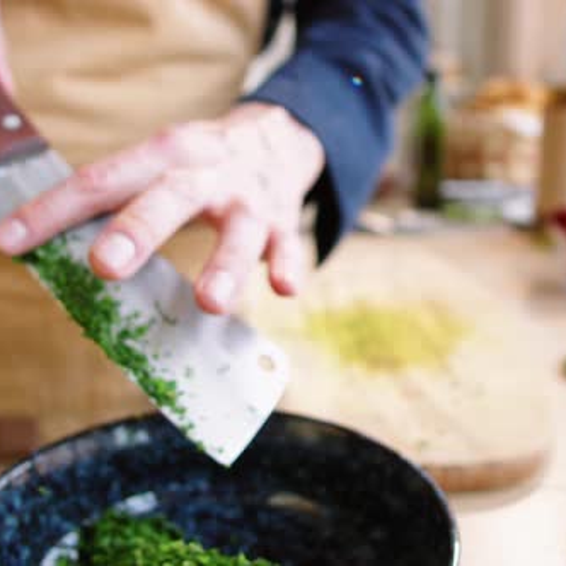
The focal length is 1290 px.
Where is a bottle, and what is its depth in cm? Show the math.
Location: (430, 145)
Endpoints: (428, 208), (432, 70)
Apparent span = √((432 − 428)² + (208 − 70)²) = 138 px
Actual span ≈ 17.2 cm
Depth = focal length × actual span / apparent span = 1290 × 17.2 / 138 = 160.8 cm
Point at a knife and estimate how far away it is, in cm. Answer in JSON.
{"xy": [135, 307], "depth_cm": 76.9}
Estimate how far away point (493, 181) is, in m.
1.67
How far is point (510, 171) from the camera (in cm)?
167.0
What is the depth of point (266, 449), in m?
0.79
